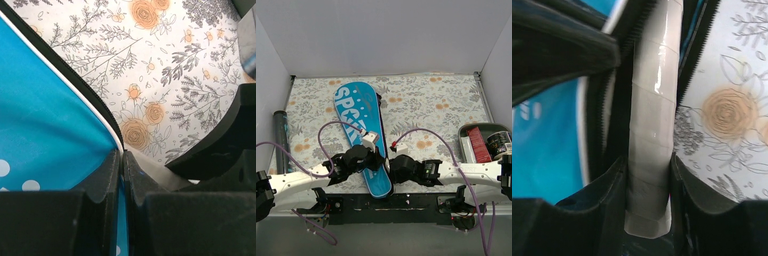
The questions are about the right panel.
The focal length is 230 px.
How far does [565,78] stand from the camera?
0.09m

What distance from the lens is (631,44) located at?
0.10 meters

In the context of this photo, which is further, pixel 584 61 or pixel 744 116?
pixel 744 116

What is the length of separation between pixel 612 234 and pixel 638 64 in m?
0.09

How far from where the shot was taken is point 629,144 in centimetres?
13.5

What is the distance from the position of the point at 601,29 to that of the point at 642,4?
0.059ft

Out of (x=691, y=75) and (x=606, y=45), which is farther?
(x=691, y=75)

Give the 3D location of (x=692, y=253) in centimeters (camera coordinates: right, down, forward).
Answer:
(1.6, 3.7, 6.5)

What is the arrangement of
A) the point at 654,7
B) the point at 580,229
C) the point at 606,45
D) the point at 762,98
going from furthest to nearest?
the point at 762,98 → the point at 654,7 → the point at 606,45 → the point at 580,229

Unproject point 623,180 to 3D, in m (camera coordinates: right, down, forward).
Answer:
(-0.008, 0.024, 0.103)

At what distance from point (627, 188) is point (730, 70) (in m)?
0.12

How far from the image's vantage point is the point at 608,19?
0.09 m

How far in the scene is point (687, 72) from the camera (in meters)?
0.17

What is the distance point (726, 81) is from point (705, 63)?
0.069ft

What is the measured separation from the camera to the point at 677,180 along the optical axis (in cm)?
9.7

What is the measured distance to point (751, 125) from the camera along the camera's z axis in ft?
0.54

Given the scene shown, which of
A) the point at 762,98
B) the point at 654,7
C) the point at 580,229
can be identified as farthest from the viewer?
the point at 762,98

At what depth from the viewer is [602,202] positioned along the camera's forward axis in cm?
7.3

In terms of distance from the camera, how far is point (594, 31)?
8.2 centimetres

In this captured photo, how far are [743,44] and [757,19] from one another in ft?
0.06

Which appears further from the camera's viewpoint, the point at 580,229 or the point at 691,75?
the point at 691,75

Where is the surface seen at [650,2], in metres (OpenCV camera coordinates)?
(0.004, -0.047, 0.084)
